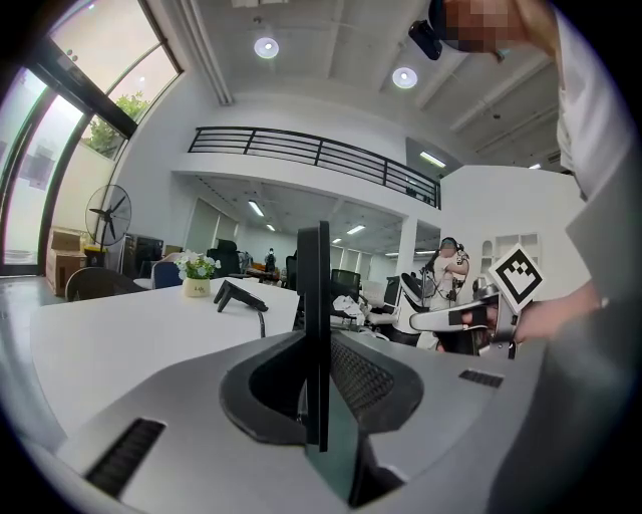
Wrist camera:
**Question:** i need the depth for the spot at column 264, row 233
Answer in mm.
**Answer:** Maybe 5842mm.

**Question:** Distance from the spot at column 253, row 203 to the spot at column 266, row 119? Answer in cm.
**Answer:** Just about 211.0cm.

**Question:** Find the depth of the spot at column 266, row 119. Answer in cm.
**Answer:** Somewhere near 269.7cm.

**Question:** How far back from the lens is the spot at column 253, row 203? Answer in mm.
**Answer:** Close to 3783mm.

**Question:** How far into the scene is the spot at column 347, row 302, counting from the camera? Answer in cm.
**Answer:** About 208.9cm.

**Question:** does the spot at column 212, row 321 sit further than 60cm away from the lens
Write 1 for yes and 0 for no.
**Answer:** 0

